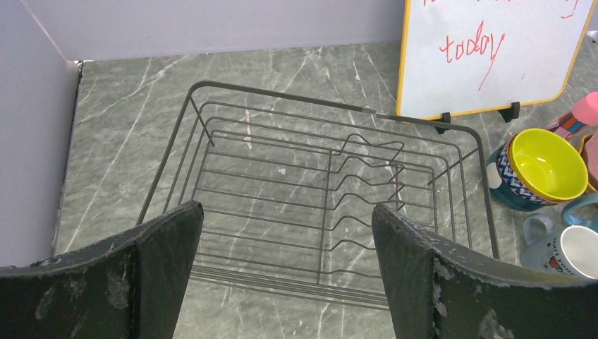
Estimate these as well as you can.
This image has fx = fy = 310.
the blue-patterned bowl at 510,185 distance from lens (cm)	44.1
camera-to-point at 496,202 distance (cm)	50.3
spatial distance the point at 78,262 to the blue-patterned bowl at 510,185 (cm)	51.8
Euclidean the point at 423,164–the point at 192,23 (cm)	47.4
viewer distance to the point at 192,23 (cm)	53.6
